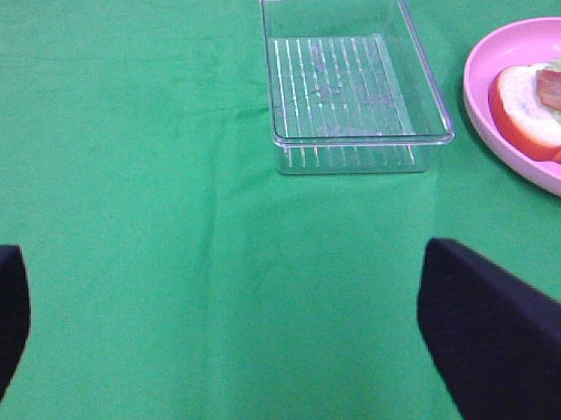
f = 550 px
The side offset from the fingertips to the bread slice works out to 0.249 m right.
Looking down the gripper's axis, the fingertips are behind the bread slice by 0.314 m.
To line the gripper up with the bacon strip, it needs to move 0.282 m right.
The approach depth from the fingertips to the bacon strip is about 0.335 m.
